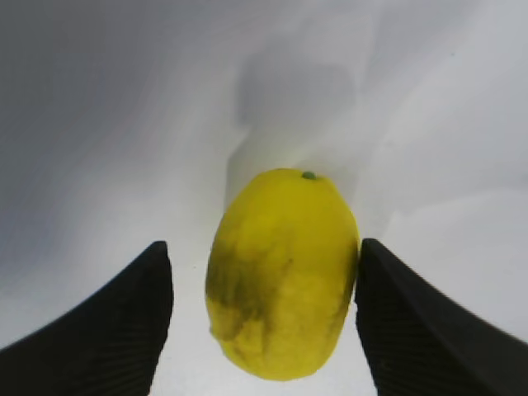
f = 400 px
**Question:** How far is the lemon seen at (280, 271) laterally from where the fingertips are (millimetres)? Roughly is fine.
**Answer:** 5 mm to the right

**Question:** So how far away from us is the lemon seen at (280, 271) in this picture (millimetres)? Roughly is fine.
**Answer:** About 104 mm

